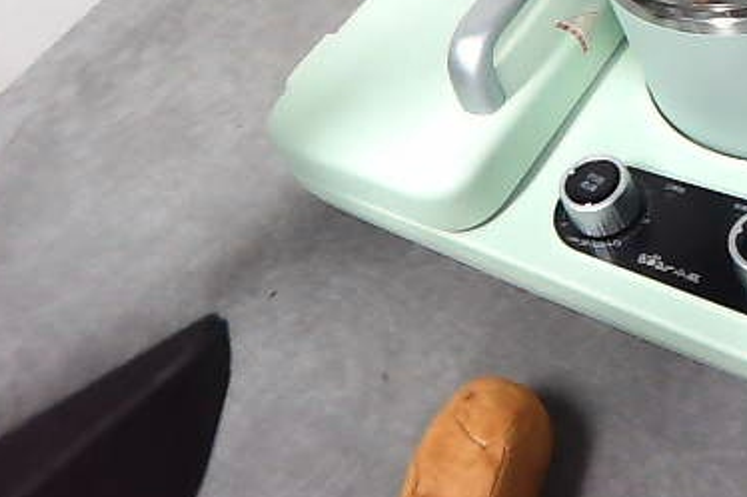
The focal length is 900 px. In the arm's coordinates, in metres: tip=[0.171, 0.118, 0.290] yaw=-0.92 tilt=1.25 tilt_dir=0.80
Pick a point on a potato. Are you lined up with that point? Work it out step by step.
Potato: pixel (470, 490)
Where the gripper would land if lowered straight down: below the image
Error right in the image ≈ -0.112 m
Error up in the image ≈ 0.103 m
Image right, in the arm's axes = (cos(yaw), sin(yaw)) = (cos(-0.92), sin(-0.92)) = (0.606, -0.796)
Image up, in the arm's axes = (-sin(yaw), cos(yaw)) = (0.796, 0.606)
Move = error right × image right + error up × image up = -0.112 × (0.606, -0.796) + 0.103 × (0.796, 0.606) = (0.014, 0.152) m
Goal = tip + move = (0.171, 0.118) + (0.014, 0.152) = (0.185, 0.270) m
Distance to move = √(0.014² + 0.152²) = 0.153 m
Lined up (within 0.02 m)? 0.153 ≥ 0.02, so no
